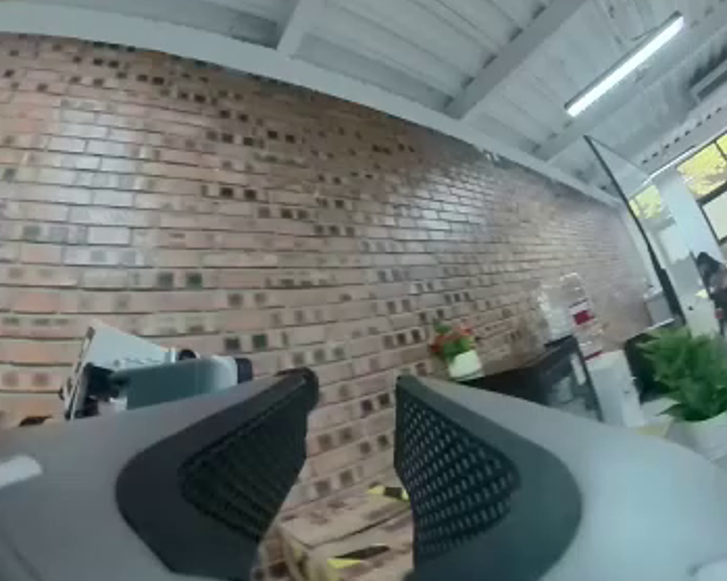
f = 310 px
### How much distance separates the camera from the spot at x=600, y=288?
275 cm

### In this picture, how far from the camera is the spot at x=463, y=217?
170 cm

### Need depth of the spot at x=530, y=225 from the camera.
221 cm

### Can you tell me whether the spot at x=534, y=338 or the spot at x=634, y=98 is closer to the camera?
the spot at x=534, y=338

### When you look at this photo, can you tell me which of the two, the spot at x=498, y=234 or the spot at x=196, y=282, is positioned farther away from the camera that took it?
the spot at x=498, y=234

